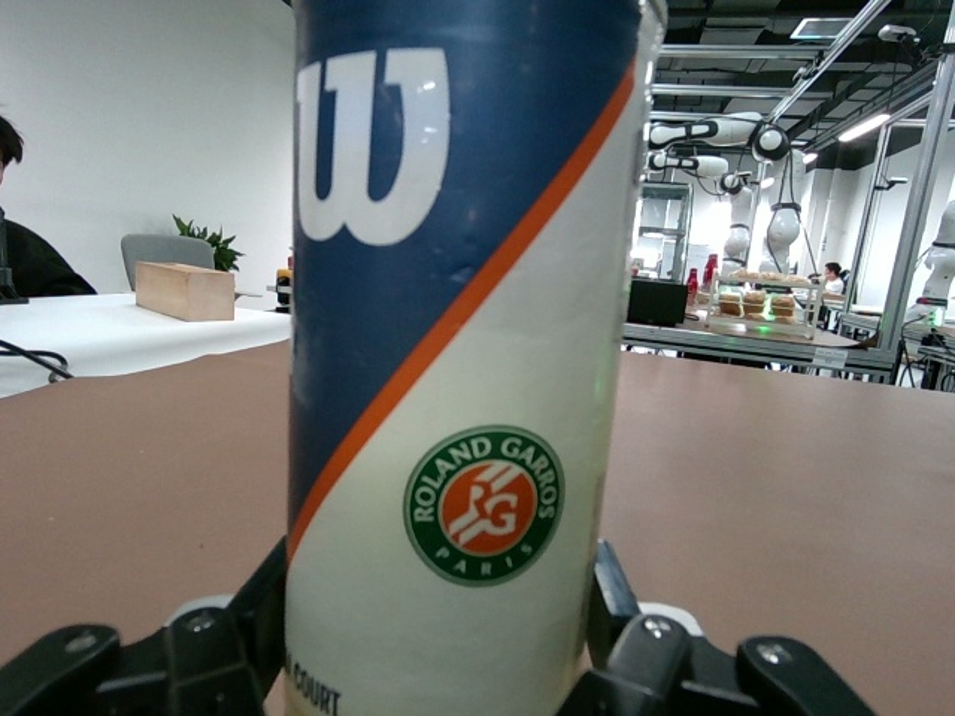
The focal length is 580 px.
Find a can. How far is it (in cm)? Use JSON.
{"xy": [469, 133], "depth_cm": 8.9}
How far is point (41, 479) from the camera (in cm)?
35.4
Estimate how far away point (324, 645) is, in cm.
11.2
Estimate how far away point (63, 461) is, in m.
0.385
